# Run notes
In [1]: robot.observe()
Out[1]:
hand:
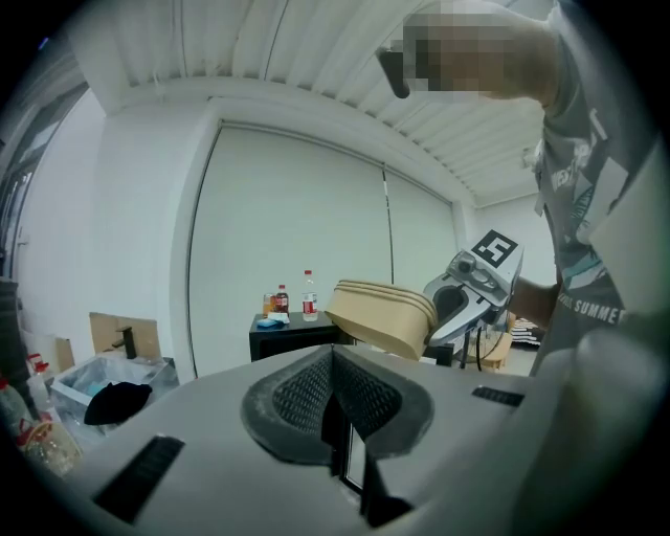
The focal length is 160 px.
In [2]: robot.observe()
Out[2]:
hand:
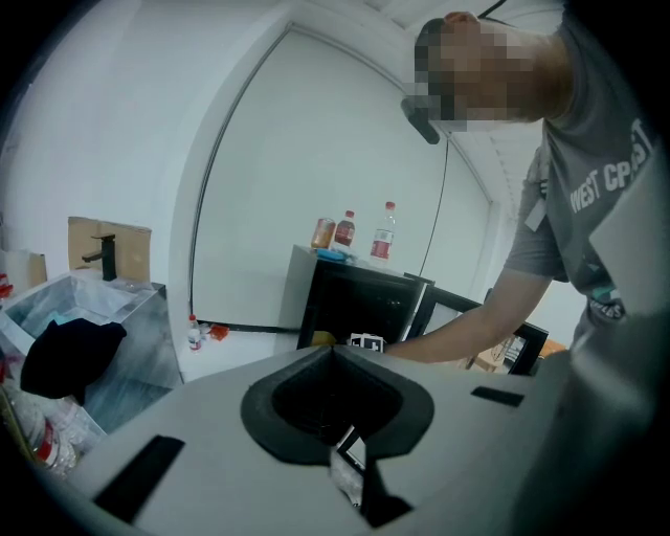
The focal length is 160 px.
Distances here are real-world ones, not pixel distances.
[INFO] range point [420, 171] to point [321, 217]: 1.0 m.
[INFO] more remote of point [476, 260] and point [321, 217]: Point [476, 260].
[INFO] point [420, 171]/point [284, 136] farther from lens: Point [420, 171].
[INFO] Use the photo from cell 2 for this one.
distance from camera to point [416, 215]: 1.2 m.
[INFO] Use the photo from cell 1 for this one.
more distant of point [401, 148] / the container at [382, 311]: Point [401, 148].
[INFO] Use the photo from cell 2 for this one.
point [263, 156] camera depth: 0.7 m.
